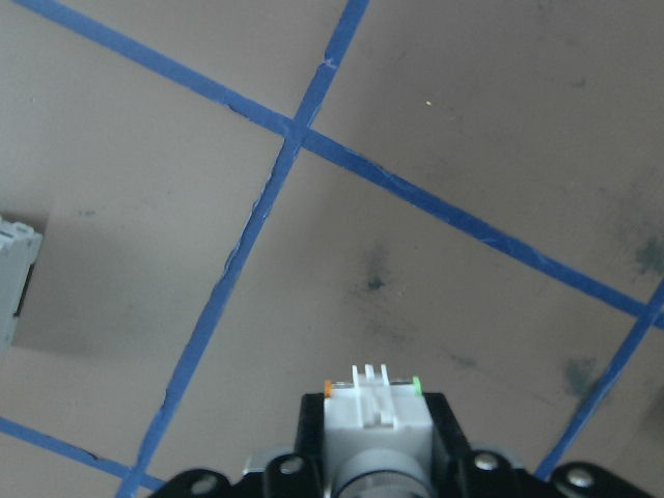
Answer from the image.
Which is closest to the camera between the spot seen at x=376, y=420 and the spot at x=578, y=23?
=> the spot seen at x=376, y=420
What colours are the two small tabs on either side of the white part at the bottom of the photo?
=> The left one is orange and the right one is green.
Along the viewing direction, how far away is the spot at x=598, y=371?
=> roughly 30.4 centimeters
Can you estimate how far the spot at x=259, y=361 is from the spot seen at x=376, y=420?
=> roughly 17.2 centimeters
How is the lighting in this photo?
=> The lighting is fairly dim, and the right side is darker than the left.
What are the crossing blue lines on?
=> a flat greyish-brown surface
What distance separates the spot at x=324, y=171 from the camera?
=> roughly 26.7 centimeters
